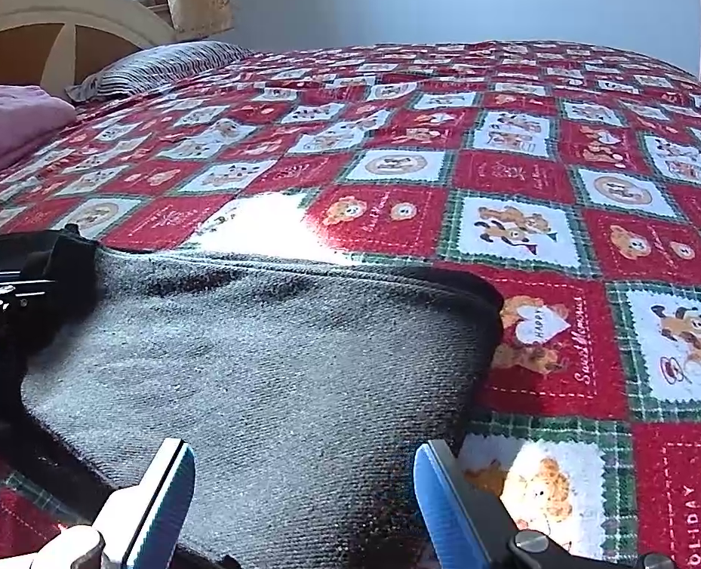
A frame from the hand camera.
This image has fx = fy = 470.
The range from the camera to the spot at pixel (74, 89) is 128.4 centimeters.
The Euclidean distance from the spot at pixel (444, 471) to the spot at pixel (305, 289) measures 11.9 centimeters.
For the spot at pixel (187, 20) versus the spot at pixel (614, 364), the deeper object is the spot at pixel (187, 20).
